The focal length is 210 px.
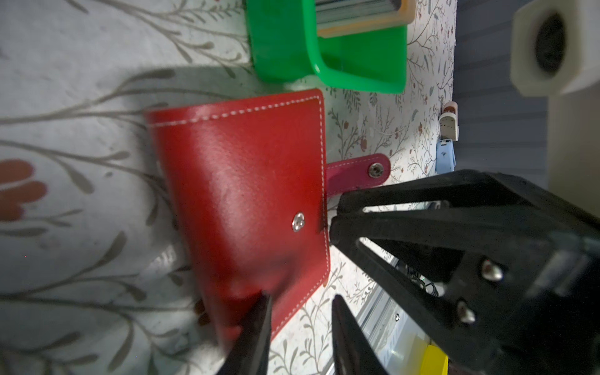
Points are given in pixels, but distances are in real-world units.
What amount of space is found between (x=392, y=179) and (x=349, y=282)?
0.12m

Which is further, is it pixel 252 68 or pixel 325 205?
pixel 325 205

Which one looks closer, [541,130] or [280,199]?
[280,199]

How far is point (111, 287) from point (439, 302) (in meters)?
0.13

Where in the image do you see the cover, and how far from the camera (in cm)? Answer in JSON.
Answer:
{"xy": [247, 181], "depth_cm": 7.6}

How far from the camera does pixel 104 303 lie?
66 millimetres

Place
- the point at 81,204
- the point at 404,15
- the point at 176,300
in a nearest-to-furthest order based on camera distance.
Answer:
the point at 81,204
the point at 176,300
the point at 404,15

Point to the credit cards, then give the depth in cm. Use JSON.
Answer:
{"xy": [357, 12], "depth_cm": 9.9}

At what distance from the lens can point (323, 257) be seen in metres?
0.12

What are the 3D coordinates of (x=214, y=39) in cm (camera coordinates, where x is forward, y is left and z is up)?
(8.3, 3.4, 5.5)

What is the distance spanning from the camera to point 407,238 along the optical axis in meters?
0.09

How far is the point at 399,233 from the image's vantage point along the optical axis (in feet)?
0.30

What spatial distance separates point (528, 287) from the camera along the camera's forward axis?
0.232 ft

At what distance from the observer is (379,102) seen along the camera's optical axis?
0.20 metres

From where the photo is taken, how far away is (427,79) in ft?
1.03

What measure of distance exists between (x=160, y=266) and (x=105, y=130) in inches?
1.78

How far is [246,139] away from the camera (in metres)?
0.07

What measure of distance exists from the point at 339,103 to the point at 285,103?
8.1 centimetres

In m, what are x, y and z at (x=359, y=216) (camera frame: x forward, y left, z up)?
(0.102, -0.029, -0.013)
